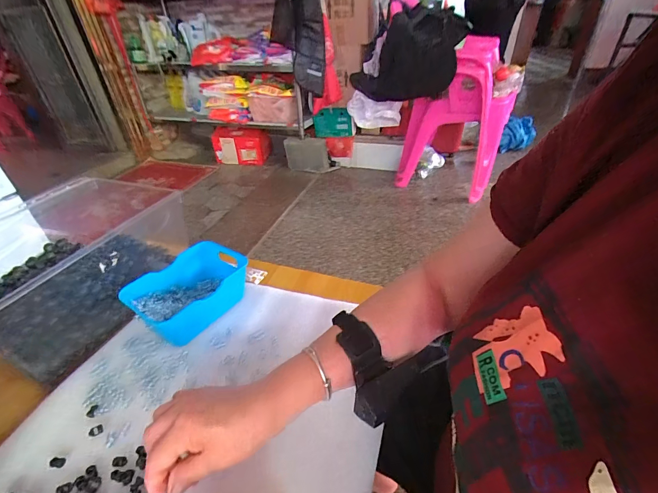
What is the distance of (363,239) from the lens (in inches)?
59.27

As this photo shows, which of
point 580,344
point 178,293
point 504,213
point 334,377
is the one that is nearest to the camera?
point 580,344

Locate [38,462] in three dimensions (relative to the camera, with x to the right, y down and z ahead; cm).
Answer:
(-28.8, 21.4, 32.8)

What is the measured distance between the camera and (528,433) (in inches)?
6.71

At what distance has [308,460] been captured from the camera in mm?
326

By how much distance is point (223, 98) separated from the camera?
7.185ft

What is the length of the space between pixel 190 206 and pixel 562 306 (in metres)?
1.912

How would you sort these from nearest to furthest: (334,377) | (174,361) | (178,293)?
(334,377)
(174,361)
(178,293)

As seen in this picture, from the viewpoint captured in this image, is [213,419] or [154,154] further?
[154,154]

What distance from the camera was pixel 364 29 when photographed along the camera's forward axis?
1.533 m

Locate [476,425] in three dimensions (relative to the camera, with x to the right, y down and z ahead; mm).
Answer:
(88, 107, 198)

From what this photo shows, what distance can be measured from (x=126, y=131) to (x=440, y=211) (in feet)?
7.464

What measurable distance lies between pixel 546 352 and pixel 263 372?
0.312 meters

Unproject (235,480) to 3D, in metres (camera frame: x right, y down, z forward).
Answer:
(-0.086, 0.216, 0.306)

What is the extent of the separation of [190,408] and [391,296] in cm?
21.7

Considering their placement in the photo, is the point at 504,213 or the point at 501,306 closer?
the point at 501,306

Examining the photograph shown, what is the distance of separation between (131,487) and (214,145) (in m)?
2.421

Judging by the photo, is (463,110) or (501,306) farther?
(463,110)

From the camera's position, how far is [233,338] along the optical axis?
446 mm

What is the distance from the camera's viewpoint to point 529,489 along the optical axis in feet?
0.514

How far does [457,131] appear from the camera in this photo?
7.049ft

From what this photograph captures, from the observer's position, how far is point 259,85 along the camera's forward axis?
6.979 ft

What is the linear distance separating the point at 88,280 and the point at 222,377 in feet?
0.841
